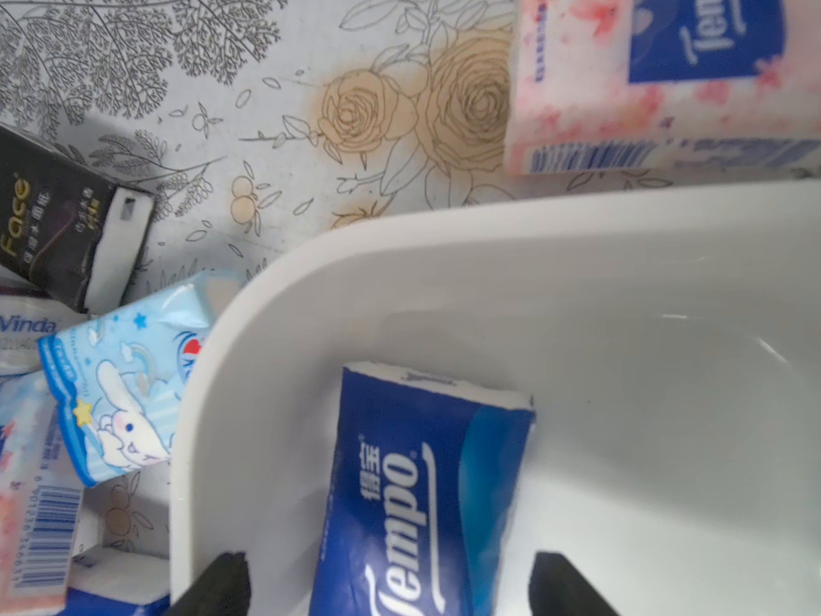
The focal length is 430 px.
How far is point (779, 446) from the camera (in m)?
0.12
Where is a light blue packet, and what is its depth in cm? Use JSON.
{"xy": [116, 362], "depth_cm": 13.7}
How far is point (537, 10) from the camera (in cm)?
10.2
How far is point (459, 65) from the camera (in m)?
0.14
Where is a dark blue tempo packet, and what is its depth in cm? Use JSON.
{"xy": [430, 437], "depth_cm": 10.6}
